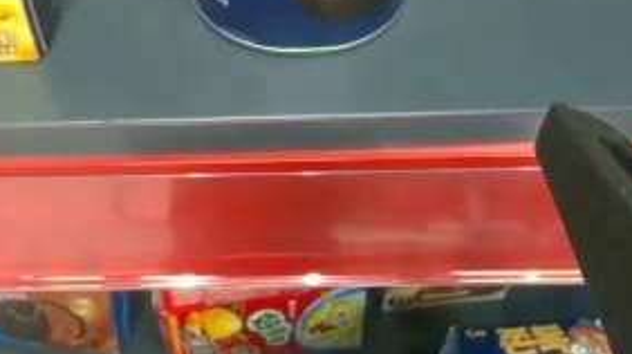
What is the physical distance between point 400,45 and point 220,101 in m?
0.055

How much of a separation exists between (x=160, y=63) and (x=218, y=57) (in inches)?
0.66

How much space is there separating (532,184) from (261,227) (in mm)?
73

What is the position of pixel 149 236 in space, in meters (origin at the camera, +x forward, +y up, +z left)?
(0.198, -0.016, 0.046)

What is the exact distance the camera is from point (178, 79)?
200 mm

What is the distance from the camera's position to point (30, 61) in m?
0.199

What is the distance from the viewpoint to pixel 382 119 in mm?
199

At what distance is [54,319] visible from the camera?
1.745ft

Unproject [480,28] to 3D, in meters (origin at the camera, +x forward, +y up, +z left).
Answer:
(0.222, 0.043, -0.047)

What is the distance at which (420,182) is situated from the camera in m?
0.201

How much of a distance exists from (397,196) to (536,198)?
0.124 feet

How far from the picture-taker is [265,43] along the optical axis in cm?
20.7

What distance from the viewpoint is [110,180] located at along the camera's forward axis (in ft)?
0.613

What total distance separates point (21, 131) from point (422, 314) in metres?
0.447

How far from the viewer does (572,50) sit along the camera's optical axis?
0.719 ft

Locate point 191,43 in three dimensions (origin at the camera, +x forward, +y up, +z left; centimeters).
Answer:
(20.9, 3.9, 3.6)

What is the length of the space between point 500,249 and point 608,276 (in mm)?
104

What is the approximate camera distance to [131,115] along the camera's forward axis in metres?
0.191
